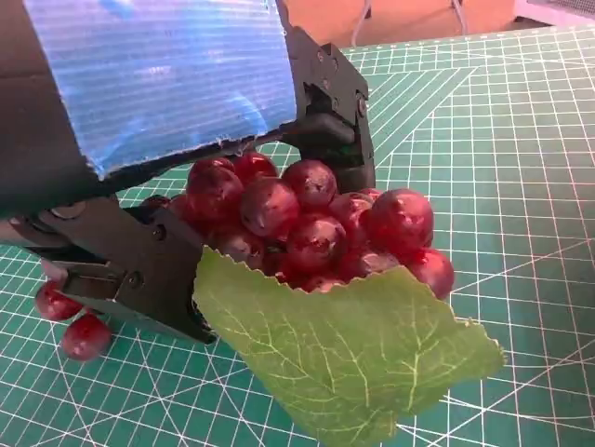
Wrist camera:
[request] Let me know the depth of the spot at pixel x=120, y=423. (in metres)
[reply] 0.132
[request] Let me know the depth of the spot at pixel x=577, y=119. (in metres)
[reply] 0.183
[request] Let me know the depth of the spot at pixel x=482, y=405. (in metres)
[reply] 0.112
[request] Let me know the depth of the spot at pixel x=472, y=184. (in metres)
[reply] 0.170
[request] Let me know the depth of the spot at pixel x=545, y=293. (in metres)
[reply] 0.130
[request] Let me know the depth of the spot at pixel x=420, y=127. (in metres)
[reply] 0.204
